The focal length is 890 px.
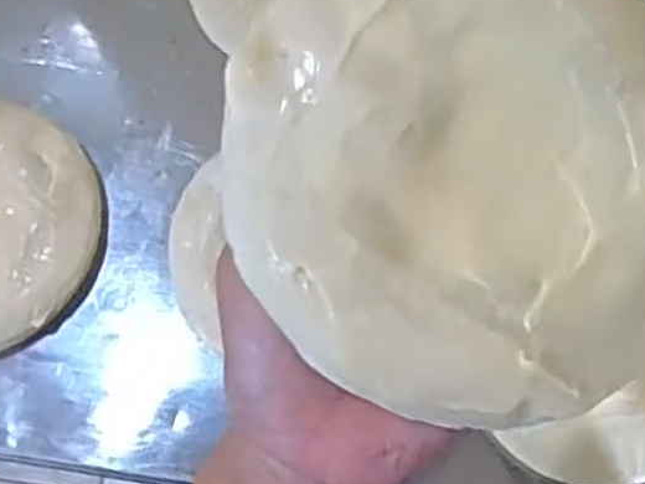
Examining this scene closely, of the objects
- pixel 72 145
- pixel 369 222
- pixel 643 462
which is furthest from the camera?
pixel 72 145

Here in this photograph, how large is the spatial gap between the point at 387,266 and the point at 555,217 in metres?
0.05

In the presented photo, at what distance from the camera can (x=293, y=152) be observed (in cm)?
24.2

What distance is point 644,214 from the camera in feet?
0.85

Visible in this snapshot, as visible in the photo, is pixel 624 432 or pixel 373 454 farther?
pixel 624 432

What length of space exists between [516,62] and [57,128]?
36.1cm

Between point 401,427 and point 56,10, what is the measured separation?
454 millimetres

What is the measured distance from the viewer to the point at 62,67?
0.60m

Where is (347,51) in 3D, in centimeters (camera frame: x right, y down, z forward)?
(0.7, -5.3, 24.6)

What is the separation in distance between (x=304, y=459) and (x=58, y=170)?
13.12 inches

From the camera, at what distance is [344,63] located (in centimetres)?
24.5

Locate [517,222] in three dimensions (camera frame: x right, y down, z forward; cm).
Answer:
(5.6, -0.5, 25.4)

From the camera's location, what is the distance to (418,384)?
24.6 cm

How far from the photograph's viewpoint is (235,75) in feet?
0.82

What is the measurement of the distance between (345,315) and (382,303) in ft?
0.04

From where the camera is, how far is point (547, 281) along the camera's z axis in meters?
0.25

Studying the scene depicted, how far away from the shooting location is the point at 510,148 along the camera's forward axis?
0.26m

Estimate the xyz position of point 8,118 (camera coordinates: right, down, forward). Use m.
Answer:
(-0.186, -0.074, 0.542)

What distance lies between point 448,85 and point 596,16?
0.05 metres

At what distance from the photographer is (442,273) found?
0.25 meters

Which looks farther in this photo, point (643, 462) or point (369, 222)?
point (643, 462)

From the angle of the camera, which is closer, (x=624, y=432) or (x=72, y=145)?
(x=624, y=432)

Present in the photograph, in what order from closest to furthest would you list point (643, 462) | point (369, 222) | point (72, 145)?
point (369, 222) → point (643, 462) → point (72, 145)
